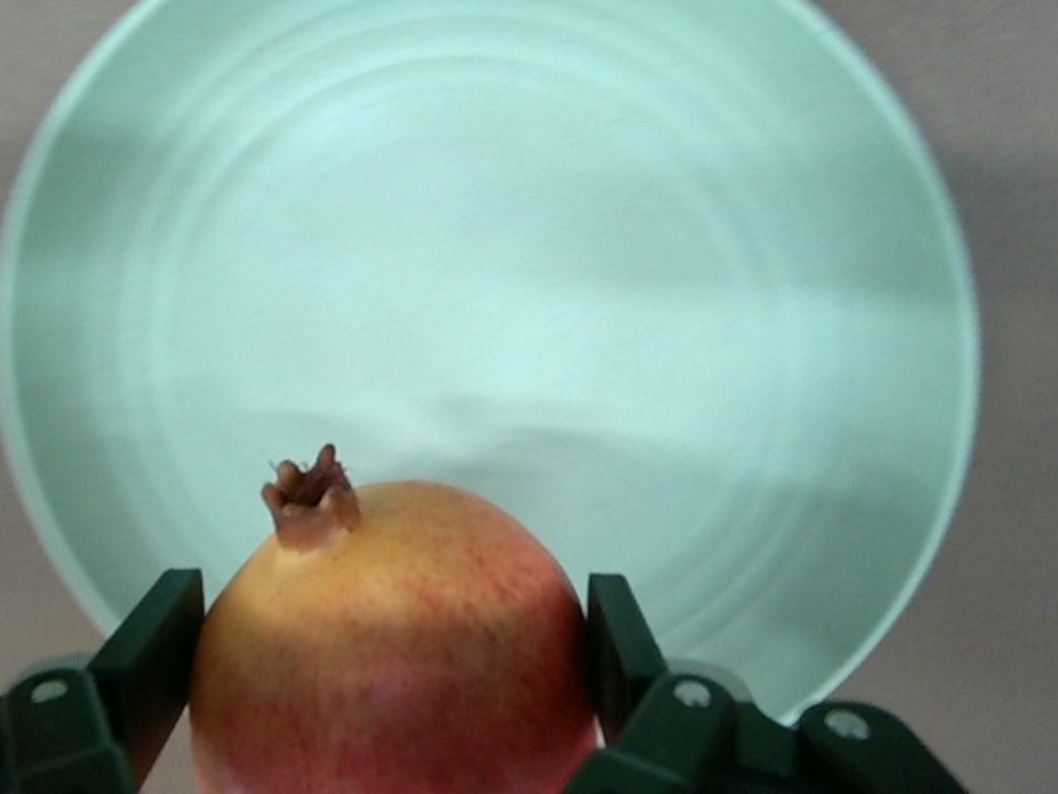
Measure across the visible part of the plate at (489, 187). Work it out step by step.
Physical size ≈ 21.5 cm
Edge pixels: (6, 217), (975, 341)
Size in the image = sqrt((975 - 6)^2 + (341 - 217)^2) = 977 px
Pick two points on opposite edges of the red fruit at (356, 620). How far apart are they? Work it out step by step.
Physical size ≈ 6.5 cm
Edge pixels: (207, 620), (582, 620)
Size in the image = 582 - 207 = 375 px
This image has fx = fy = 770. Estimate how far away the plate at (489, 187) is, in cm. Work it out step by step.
Distance = focal length * physical size / size in the image = 770 * 21.5 / 977 = 16.9 cm
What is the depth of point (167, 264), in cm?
19.9
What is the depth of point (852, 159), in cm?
16.3
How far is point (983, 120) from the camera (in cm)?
17.1
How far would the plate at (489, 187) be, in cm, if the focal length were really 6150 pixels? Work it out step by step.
Distance = focal length * physical size / size in the image = 6150 * 21.5 / 977 = 135.3 cm
